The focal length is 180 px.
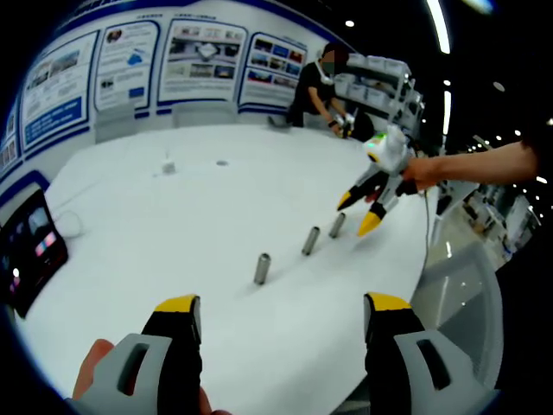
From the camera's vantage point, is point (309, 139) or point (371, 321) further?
point (309, 139)

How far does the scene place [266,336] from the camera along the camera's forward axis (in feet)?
0.599

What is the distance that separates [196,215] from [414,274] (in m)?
0.474

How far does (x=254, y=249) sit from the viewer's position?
294 mm

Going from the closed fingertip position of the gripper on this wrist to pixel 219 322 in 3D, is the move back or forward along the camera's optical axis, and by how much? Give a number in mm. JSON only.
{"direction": "forward", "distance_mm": 70}

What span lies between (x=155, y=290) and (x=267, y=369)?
173 millimetres

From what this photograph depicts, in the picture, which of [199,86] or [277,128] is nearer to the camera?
[277,128]

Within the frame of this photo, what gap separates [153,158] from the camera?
0.492m

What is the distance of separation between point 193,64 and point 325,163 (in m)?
1.888

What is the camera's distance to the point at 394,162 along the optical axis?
260mm

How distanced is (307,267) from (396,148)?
0.814ft

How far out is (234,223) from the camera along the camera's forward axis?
1.096 ft

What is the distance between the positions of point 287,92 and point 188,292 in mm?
2825

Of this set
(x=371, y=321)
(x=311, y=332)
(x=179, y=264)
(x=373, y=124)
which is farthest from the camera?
(x=373, y=124)

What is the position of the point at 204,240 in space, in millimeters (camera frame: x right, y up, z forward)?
(-124, -48, 285)

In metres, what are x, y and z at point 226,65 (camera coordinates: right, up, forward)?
(-0.612, 1.706, 1.569)

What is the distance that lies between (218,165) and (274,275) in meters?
0.388

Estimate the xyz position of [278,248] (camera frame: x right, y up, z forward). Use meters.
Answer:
(-0.001, -0.062, 0.307)

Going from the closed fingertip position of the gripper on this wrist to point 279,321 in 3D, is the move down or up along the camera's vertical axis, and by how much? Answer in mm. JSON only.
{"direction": "down", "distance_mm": 80}

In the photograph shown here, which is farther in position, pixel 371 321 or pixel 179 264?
pixel 179 264

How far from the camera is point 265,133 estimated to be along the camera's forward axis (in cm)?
97.1

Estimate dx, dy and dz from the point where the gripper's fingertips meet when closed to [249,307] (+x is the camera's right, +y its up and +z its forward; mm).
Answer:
(-42, -64, 96)

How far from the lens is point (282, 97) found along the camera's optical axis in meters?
2.320

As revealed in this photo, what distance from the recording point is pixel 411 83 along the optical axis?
1589mm

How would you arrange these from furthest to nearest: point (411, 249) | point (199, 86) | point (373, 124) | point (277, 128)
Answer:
point (373, 124) → point (199, 86) → point (277, 128) → point (411, 249)

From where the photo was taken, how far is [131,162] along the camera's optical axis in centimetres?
44.9

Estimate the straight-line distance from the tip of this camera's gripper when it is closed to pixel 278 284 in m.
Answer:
0.142
